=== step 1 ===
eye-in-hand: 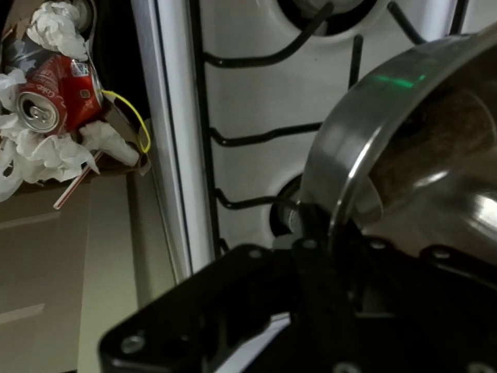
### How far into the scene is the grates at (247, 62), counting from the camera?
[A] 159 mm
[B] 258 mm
B

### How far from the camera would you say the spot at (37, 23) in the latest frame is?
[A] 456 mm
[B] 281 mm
A

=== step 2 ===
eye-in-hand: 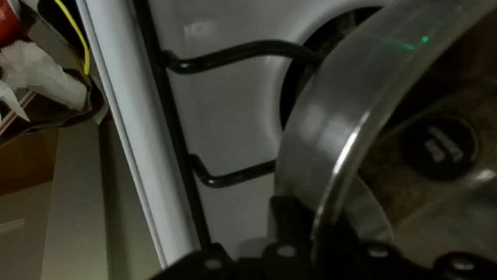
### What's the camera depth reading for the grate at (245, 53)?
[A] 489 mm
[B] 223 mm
B

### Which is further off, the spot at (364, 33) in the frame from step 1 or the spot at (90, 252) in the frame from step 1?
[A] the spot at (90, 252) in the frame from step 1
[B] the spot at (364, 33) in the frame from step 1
A

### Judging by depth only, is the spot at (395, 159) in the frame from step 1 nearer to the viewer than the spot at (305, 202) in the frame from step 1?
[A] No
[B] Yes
A

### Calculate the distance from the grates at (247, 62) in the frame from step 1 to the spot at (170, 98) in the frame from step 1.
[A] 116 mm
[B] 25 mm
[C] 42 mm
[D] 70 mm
D

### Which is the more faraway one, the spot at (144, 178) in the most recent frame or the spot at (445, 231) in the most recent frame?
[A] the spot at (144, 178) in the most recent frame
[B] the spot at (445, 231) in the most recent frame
A

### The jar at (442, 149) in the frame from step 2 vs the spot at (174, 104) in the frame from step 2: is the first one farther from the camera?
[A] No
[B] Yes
A

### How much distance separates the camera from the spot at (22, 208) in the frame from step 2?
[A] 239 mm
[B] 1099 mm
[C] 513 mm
B

